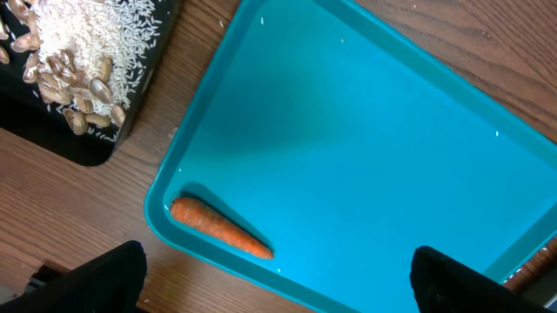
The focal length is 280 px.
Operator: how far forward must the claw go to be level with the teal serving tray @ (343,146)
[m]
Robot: 0.196 m forward.
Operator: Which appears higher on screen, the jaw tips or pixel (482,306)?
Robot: The jaw tips are higher in the photo.
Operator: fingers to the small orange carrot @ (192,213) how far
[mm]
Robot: Looks like 210 mm.
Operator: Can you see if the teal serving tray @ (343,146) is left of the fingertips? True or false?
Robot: False.
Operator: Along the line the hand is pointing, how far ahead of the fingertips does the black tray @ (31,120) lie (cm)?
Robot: 18.3 cm along the approach axis.
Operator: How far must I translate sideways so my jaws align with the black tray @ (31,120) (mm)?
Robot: It's 236 mm left.
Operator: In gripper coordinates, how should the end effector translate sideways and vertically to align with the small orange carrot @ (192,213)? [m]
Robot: You'd move 0.087 m left and 0.105 m down.
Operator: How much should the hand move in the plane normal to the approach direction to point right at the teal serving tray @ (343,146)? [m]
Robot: Go 0.066 m right and 0.046 m down.
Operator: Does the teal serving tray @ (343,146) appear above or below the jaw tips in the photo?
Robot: In the photo, the teal serving tray @ (343,146) is above the jaw tips.
